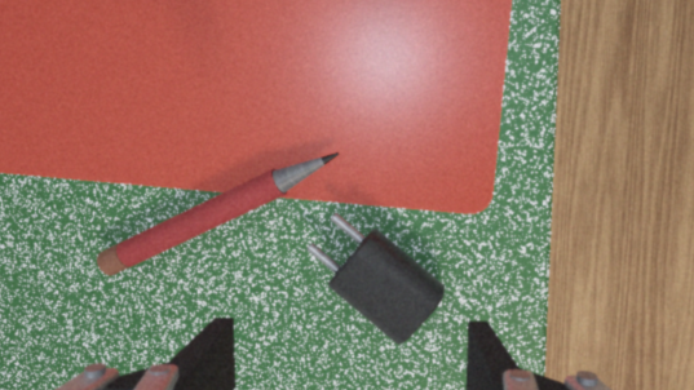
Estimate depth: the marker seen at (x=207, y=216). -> 26.6 centimetres
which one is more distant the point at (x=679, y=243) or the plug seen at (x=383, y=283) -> The point at (x=679, y=243)
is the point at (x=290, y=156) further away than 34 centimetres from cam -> No
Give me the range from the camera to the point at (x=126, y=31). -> 27.3 centimetres
